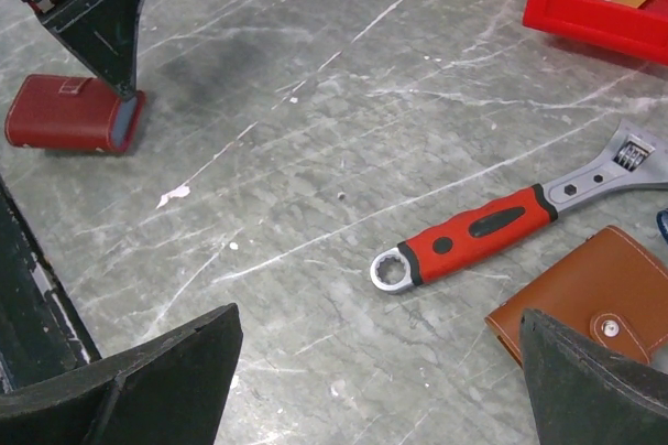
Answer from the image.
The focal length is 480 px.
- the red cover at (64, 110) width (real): 0.067 meters
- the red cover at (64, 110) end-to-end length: 0.119 meters
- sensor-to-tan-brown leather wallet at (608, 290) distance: 0.291 meters
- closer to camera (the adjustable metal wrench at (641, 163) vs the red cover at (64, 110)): the adjustable metal wrench
